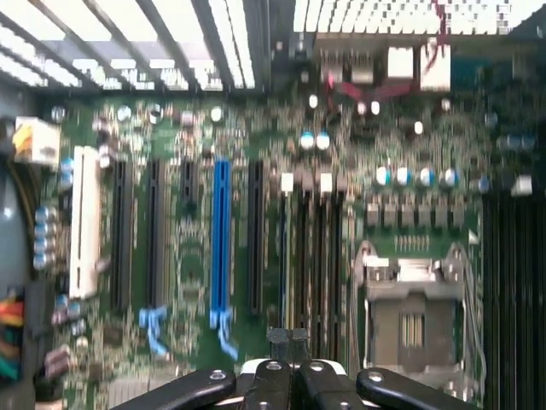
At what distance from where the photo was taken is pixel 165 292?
0.675ft

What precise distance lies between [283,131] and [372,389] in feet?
0.517

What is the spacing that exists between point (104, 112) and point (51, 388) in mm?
171

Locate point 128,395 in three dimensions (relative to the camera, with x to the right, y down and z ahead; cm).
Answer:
(-8.5, 11.0, 19.7)

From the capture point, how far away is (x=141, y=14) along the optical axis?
130 mm

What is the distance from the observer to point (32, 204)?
204mm

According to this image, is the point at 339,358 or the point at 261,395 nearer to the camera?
the point at 261,395

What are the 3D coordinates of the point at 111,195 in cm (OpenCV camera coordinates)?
(-10.0, -0.9, 20.8)

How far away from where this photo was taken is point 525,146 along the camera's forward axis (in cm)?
20.2

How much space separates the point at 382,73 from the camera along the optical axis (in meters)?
0.189

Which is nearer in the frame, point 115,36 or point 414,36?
point 115,36

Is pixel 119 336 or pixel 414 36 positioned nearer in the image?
pixel 414 36

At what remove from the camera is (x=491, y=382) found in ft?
0.657

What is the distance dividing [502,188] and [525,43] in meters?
0.078

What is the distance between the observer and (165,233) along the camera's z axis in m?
0.207

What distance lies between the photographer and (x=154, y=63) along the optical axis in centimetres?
17.3

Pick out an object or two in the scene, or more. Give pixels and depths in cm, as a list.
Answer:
- CPU socket (414, 321): 20.2 cm
- ram (281, 255): 20.5 cm
